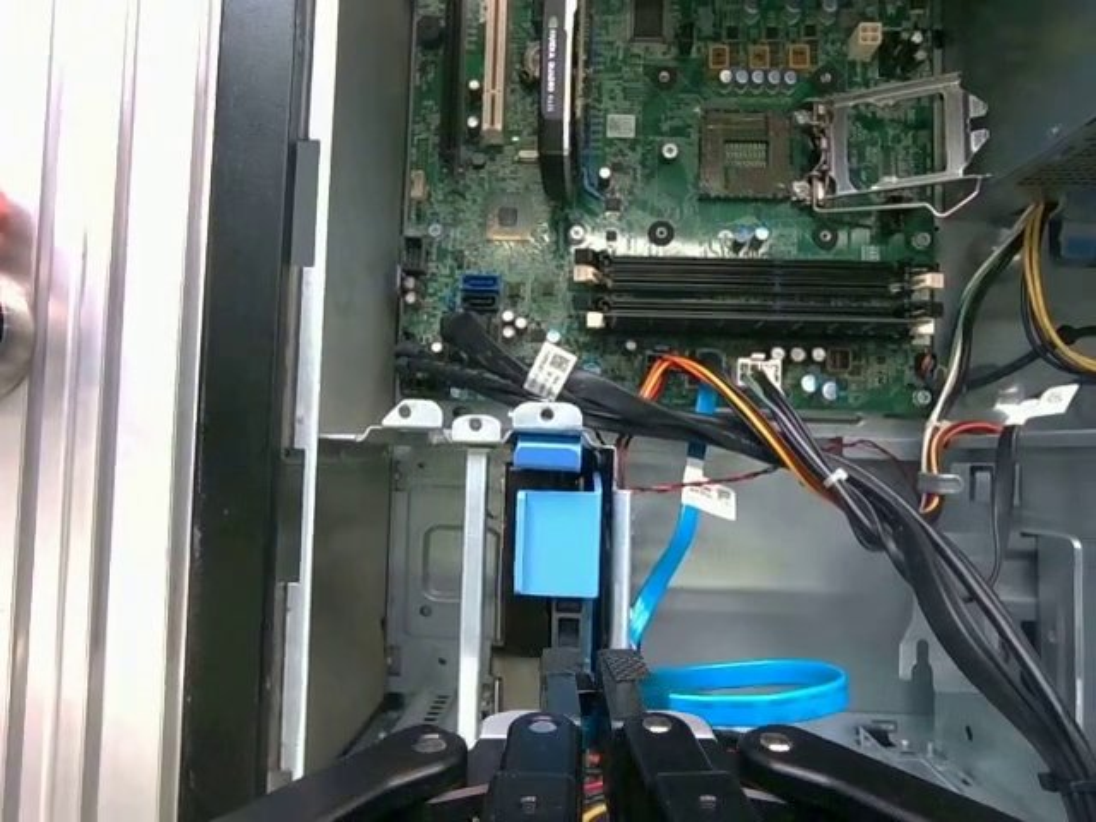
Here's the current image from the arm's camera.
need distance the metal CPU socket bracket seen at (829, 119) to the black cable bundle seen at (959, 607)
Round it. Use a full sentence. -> As the crow flies, the metal CPU socket bracket seen at (829, 119) to the black cable bundle seen at (959, 607) is 9 inches.
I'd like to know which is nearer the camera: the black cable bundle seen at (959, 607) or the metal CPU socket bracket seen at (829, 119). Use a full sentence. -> For the black cable bundle seen at (959, 607) versus the metal CPU socket bracket seen at (829, 119), closer to the camera is the black cable bundle.
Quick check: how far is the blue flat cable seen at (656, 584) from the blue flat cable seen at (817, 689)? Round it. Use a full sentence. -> The direct distance between the blue flat cable seen at (656, 584) and the blue flat cable seen at (817, 689) works out to 3 inches.
